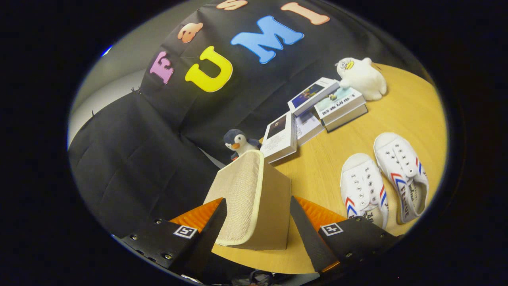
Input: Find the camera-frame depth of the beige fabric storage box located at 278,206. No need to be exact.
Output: 0.27 m
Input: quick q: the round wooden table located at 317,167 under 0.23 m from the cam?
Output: no
